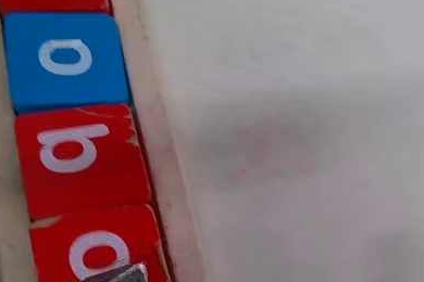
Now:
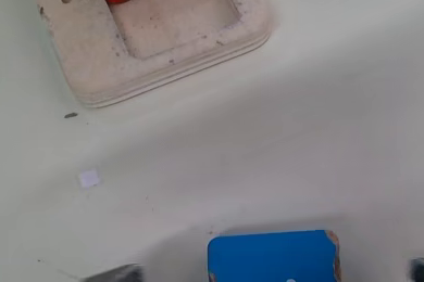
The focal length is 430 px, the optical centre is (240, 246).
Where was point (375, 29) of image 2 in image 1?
out of view
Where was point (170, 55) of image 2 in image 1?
out of view
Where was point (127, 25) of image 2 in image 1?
out of view
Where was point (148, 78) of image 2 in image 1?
out of view
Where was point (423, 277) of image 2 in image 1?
on the gripper
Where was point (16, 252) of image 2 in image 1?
out of view
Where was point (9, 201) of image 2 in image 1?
out of view
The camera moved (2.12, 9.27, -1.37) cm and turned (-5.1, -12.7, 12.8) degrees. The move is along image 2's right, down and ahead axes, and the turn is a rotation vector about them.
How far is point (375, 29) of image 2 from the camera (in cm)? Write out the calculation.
Same point in image 1: out of view, so can't triangulate
Estimated depth ~ 12.3 cm
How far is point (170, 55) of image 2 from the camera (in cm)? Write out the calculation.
Same point in image 1: out of view, so can't triangulate
Estimated depth ~ 12.1 cm
